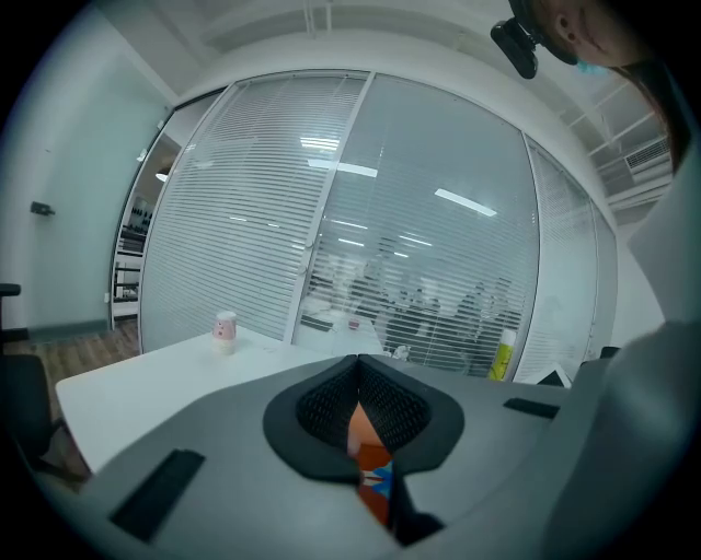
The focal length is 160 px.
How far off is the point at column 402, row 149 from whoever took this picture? approx. 0.608 metres
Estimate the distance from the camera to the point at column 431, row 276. approx. 0.589 metres
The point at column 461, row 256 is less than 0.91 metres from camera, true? yes
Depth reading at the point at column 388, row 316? approx. 0.587 metres
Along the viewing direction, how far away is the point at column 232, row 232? approx. 0.599 metres
